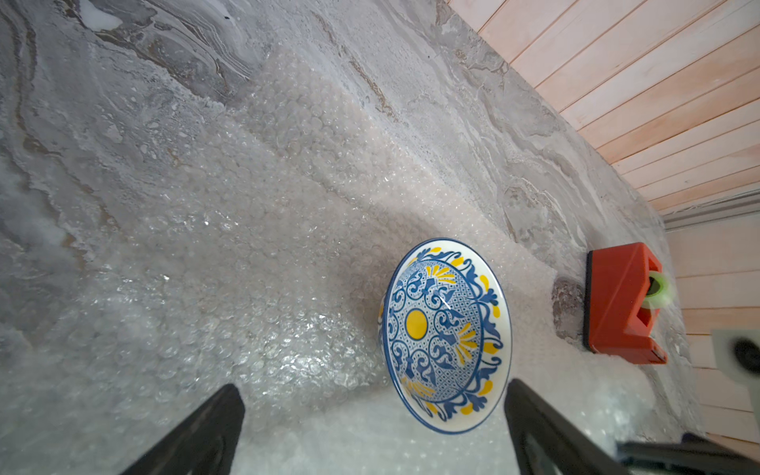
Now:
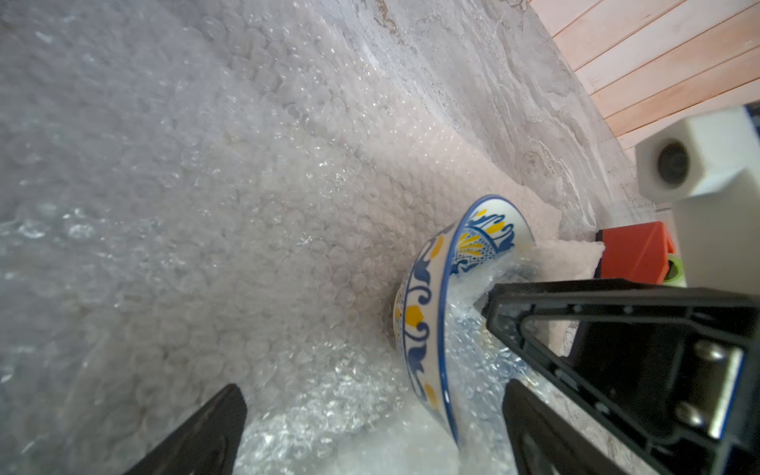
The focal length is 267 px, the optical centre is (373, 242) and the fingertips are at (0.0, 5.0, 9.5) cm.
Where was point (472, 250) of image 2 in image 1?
[447, 279]
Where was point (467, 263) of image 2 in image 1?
[446, 290]
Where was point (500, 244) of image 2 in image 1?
[466, 275]
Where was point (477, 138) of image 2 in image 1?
[461, 183]
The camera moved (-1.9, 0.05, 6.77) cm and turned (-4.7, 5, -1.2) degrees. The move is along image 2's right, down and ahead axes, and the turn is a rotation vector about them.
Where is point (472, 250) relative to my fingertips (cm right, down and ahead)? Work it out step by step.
In image 1: (447, 279)
Lens distortion: small
With the camera's turn undone = (447, 279) rotated by (4.7, -5, 1.2) degrees = (421, 258)
Parallax in x = 421 - 472 = -51 px
Pixels from centre = 421 - 373 = 48 px
Depth = (focal length * move right - pixels from centre * move ahead) / parallax = (267 * (-1.9) - 48 * 6.77) / (-51) = (-507.3 - 324.96) / (-51) = -832.26 / (-51) = 16.3 cm
Right of the camera = (x - centre x) * depth / focal length = (472 - 373) * 16.3 / 267 = 6.0 cm
Down from the camera = (y - centre y) * depth / focal length = (250 - 242) * 16.3 / 267 = 0.5 cm
From the fingertips = (right, down, depth) - fingertips = (6.0, 0.5, 16.3) - (0.0, 5.0, 9.5) = (6.0, -4.5, 6.8) cm
Is that point where the fingertips would close? no
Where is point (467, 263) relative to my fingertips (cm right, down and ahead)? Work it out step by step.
In image 1: (446, 290)
Lens distortion: small
With the camera's turn undone = (446, 290) rotated by (4.7, -5, 1.2) degrees = (420, 268)
Parallax in x = 420 - 467 = -47 px
Pixels from centre = 420 - 373 = 47 px
Depth = (focal length * move right - pixels from centre * move ahead) / parallax = (267 * (-1.9) - 47 * 6.77) / (-47) = (-507.3 - 318.19) / (-47) = -825.49 / (-47) = 17.6 cm
Right of the camera = (x - centre x) * depth / focal length = (467 - 373) * 17.6 / 267 = 6.2 cm
Down from the camera = (y - centre y) * depth / focal length = (263 - 242) * 17.6 / 267 = 1.4 cm
From the fingertips = (right, down, depth) - fingertips = (6.2, 1.4, 17.6) - (0.0, 5.0, 9.5) = (6.2, -3.6, 8.1) cm
Is that point where the fingertips would close? no
